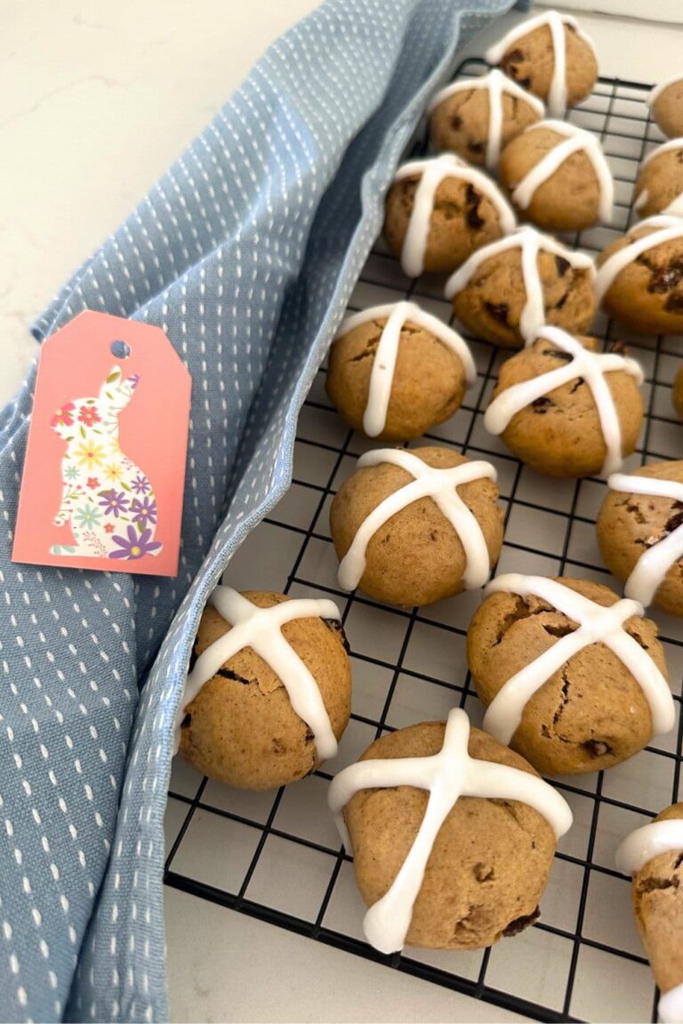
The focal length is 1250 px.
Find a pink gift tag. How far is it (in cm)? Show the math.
Location: (105, 451)
Edges: (94, 567), (116, 317)
Size in pixels = √((116 - 94)² + (567 - 317)²) = 251 px
Actual size ≈ 7.2 cm
Distance from the camera = focal length · actual size / size in pixels = 1250 · 7.2 / 251 = 35.9 cm
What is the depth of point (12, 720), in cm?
32.4
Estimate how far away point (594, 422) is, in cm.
41.4
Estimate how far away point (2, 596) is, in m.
0.337
